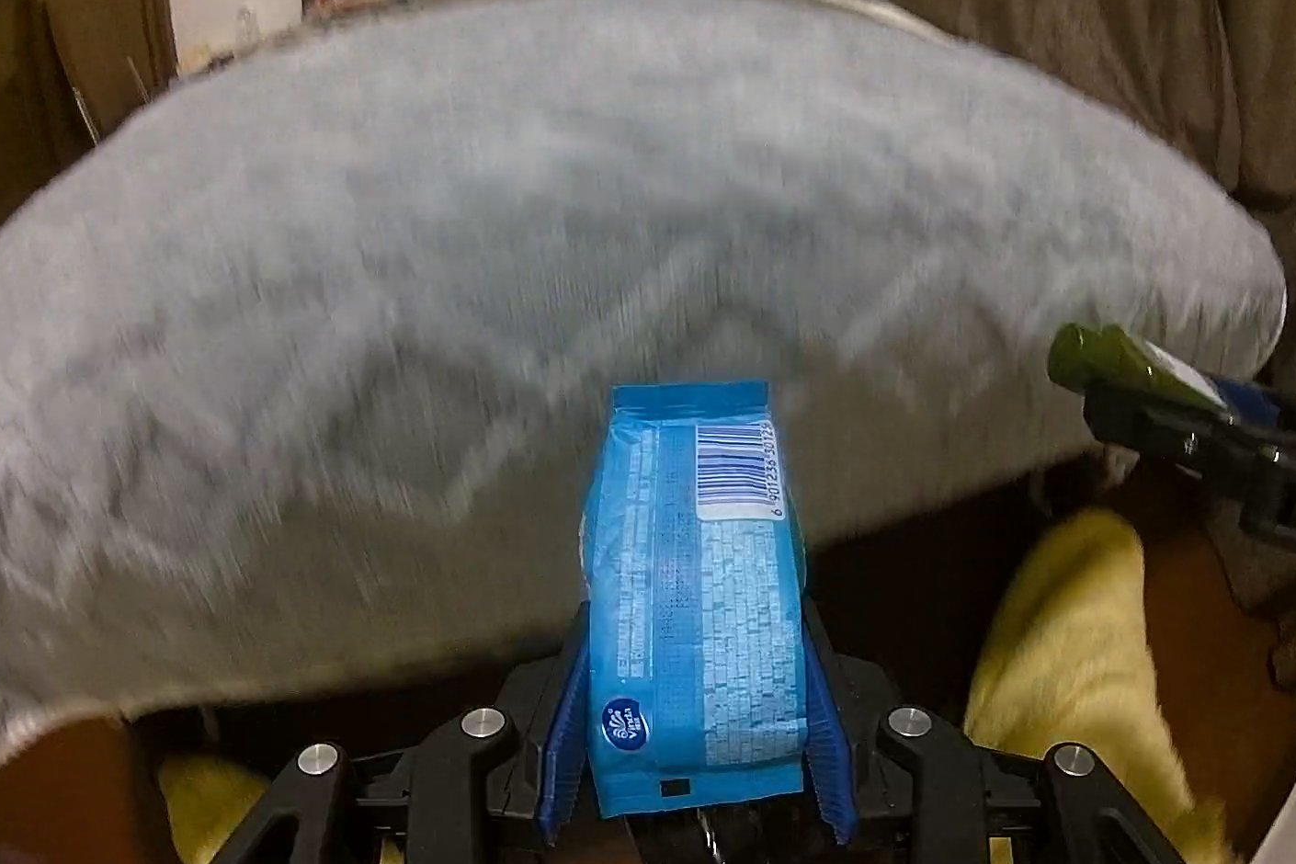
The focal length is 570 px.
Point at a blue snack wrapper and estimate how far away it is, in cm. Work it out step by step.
Pixel: (689, 539)
Endpoints: (590, 602), (800, 595)
Span in pixels = √((800 − 590)² + (602 − 595)²) = 210 px
True span ≈ 4.1 cm
Distance from the camera = focal length × true span / span in pixels = 570 × 4.1 / 210 = 11.1 cm
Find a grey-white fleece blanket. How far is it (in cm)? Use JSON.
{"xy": [291, 364], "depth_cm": 13.0}
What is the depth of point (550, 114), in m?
0.182
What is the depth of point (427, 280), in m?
0.142
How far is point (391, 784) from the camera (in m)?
0.066
